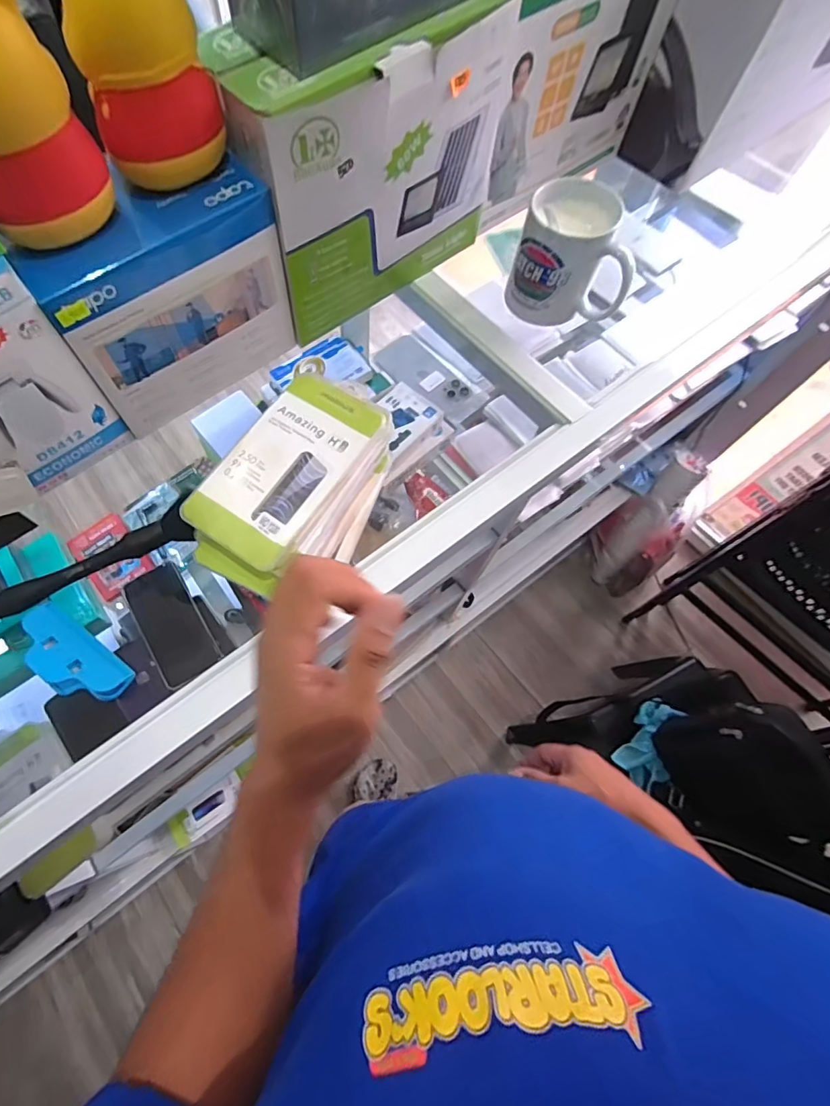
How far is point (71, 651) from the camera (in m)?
0.381
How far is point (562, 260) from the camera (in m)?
0.441
